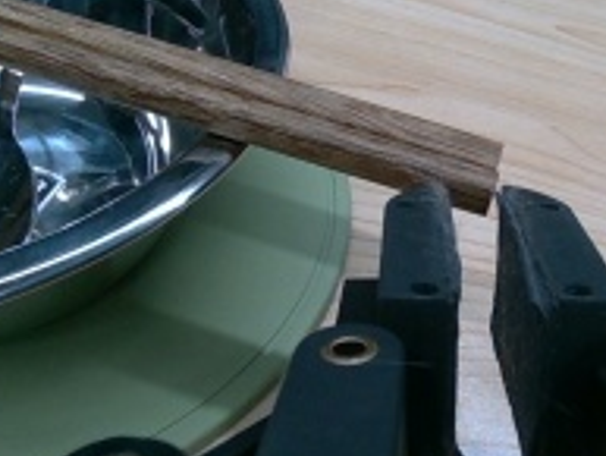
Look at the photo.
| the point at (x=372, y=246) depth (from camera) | 6.6 in. |
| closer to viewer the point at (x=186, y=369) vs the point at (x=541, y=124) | The point at (x=186, y=369). |
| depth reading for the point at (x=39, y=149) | 6.6 in. |
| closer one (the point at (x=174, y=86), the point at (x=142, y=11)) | The point at (x=174, y=86). |
